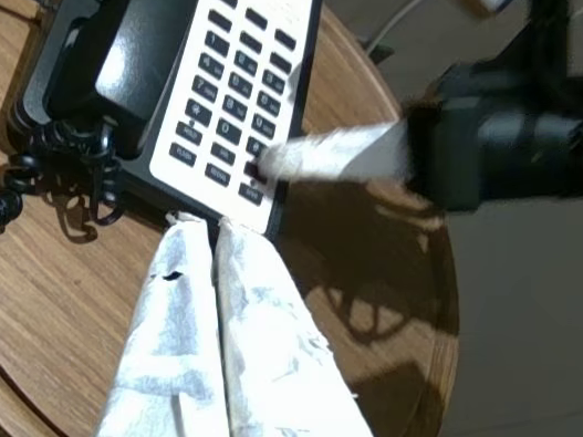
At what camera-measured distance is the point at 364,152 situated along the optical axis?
387 millimetres

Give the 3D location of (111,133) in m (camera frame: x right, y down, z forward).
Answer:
(-0.083, -0.040, 0.328)

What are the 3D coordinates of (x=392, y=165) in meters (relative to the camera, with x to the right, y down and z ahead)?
(0.050, -0.027, 0.388)

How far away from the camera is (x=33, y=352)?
0.999 ft

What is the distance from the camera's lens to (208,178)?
0.374 metres

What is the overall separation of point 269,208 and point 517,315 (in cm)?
84.7

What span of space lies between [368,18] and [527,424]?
649 mm

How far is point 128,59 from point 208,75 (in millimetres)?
68

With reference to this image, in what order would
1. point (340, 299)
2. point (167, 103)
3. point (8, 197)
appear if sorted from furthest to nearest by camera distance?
1. point (340, 299)
2. point (167, 103)
3. point (8, 197)

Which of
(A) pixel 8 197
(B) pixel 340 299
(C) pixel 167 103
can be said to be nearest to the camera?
(A) pixel 8 197

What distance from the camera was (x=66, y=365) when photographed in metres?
0.313

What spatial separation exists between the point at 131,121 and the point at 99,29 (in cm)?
5.0

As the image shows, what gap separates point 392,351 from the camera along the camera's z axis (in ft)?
1.548

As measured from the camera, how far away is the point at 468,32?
103.6 cm

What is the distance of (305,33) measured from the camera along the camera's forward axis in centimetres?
45.7

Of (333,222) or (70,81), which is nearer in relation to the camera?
(70,81)

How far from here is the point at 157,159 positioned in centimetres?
35.6

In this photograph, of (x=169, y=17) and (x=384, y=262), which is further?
(x=384, y=262)

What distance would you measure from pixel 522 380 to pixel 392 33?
0.554 m

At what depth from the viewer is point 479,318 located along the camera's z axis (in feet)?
3.934

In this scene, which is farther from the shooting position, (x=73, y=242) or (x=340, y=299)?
(x=340, y=299)

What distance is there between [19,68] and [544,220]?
91.0 cm

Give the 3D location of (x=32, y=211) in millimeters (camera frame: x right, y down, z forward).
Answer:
(-124, -4, 335)
